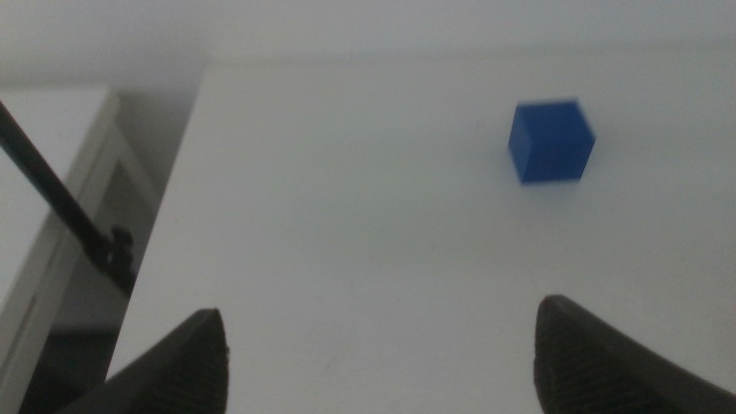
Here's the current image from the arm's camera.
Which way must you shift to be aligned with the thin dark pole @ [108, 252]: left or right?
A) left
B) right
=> A
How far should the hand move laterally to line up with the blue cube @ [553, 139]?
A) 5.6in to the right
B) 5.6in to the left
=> A
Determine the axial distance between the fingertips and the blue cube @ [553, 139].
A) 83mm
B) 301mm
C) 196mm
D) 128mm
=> B
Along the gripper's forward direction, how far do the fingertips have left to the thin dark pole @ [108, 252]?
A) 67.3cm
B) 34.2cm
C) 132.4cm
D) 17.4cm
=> B
